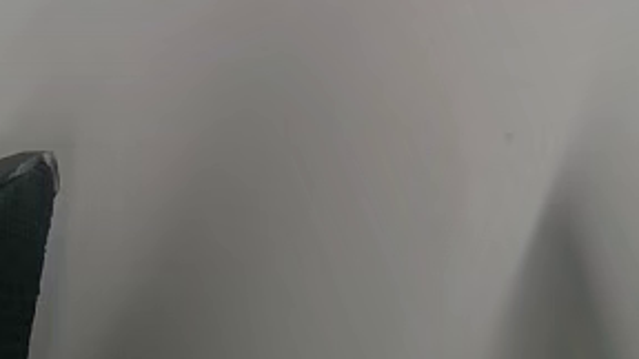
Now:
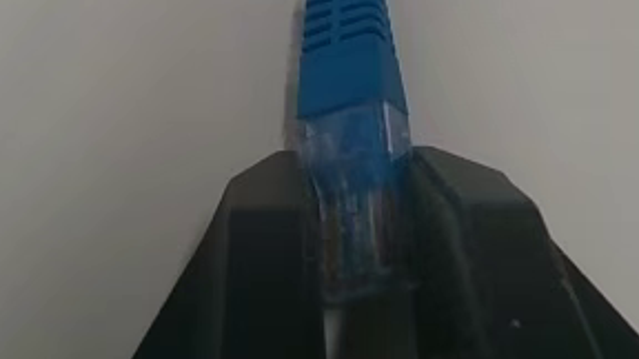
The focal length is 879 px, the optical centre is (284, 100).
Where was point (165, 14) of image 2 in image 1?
out of view
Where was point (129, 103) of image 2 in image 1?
out of view
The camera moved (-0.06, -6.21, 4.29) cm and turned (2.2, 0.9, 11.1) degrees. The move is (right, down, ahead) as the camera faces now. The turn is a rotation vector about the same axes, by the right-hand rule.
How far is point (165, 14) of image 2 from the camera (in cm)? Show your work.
Same point in image 1: out of view, so can't triangulate
Depth ~ 12.3 cm
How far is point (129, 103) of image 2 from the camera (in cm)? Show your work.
Same point in image 1: out of view, so can't triangulate
Depth ~ 11.6 cm
